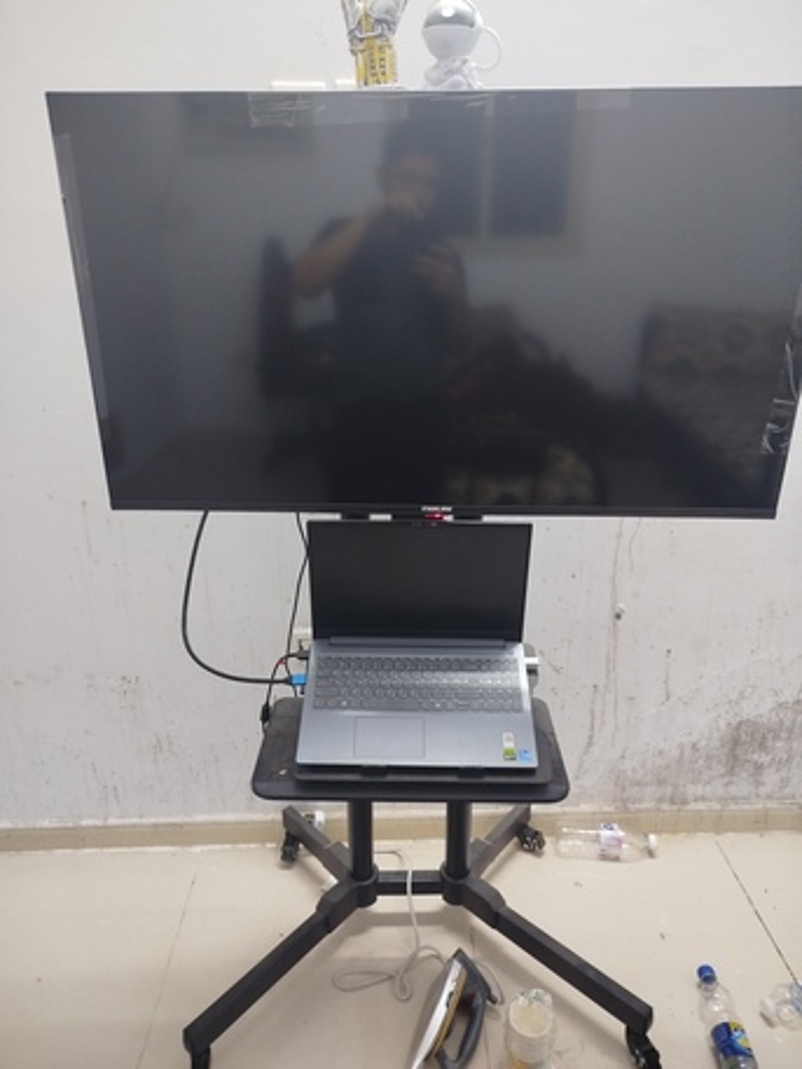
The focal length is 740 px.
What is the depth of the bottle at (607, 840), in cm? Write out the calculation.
Edges: (556, 839), (657, 845)
True size ≈ 22.8 cm
Size in the image = √((657 - 556)² + (845 - 839)²) = 101 px
Distance from the camera = focal length · true size / size in the image = 740 · 22.8 / 101 = 167.0 cm
